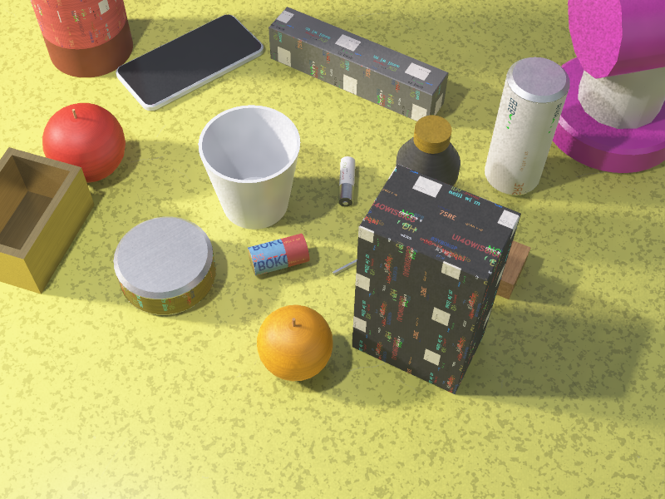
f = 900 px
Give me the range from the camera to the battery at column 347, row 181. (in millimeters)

846 millimeters.

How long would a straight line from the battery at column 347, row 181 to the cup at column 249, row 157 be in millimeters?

94 millimeters.

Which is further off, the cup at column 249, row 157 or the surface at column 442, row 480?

The cup at column 249, row 157.

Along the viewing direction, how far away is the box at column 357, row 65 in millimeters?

891 millimeters.

